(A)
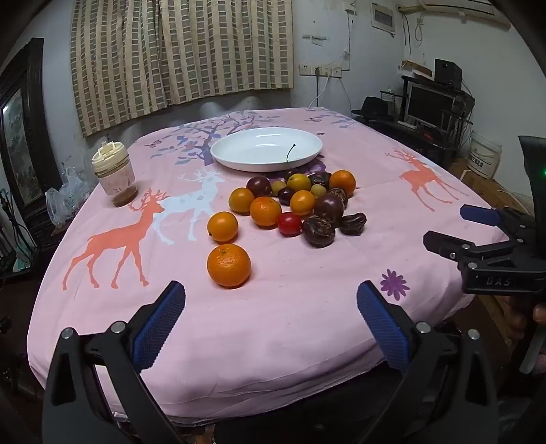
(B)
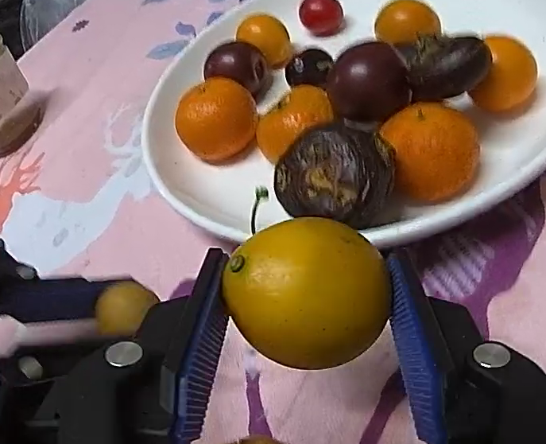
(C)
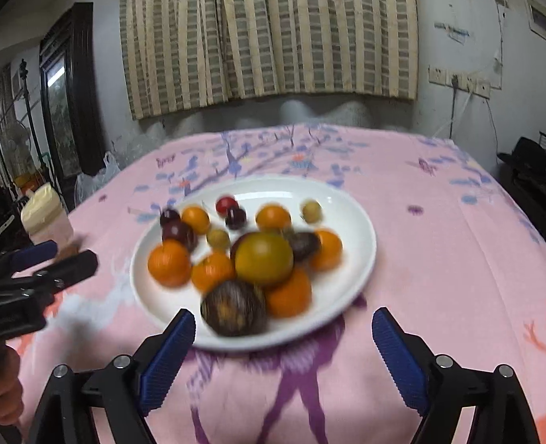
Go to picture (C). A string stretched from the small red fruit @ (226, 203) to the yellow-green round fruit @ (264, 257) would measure 16.7 centimeters.
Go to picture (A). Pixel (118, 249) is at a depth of 25.9 centimeters.
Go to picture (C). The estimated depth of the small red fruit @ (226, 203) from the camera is 31.1 centimeters.
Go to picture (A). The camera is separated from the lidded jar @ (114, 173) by 31.2 centimeters.
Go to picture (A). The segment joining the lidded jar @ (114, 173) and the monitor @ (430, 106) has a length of 182.8 centimeters.
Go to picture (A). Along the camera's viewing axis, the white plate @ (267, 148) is 50.3 centimeters out.
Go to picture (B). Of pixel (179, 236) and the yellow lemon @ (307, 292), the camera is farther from pixel (179, 236).
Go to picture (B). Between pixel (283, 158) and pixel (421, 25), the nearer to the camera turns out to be pixel (283, 158).
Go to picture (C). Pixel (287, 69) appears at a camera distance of 92.6 centimeters.
